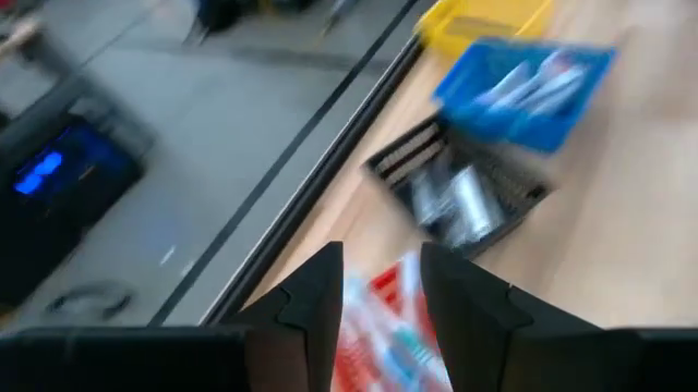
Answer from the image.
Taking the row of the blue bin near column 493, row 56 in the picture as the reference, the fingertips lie below it.
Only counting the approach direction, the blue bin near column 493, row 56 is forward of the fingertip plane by 379 mm.
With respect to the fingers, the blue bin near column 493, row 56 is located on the right.
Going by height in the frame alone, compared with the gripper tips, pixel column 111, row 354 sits lower.
